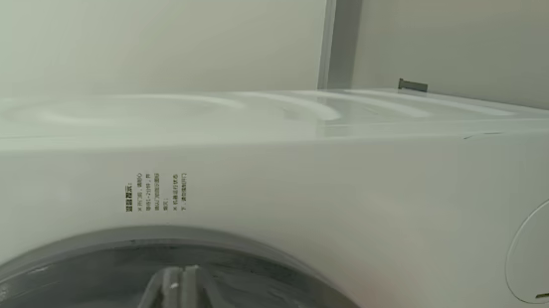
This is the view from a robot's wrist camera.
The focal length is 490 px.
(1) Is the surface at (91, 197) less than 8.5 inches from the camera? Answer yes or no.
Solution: no
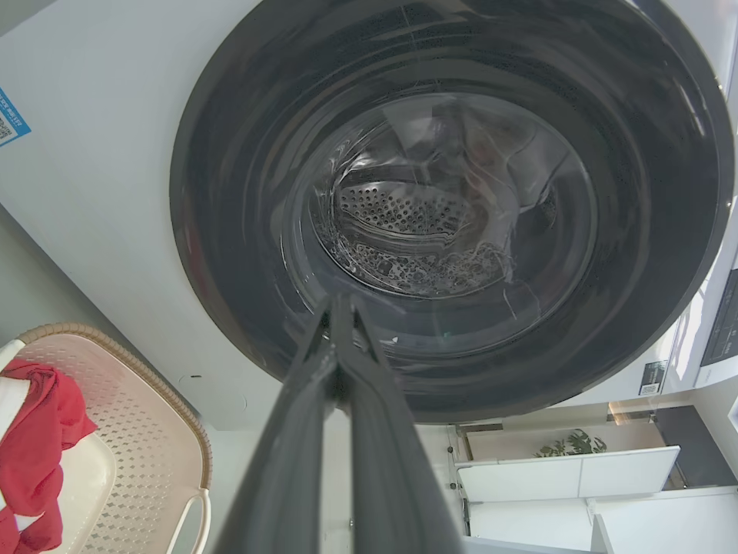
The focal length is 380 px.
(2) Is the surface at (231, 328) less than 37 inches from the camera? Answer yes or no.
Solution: yes
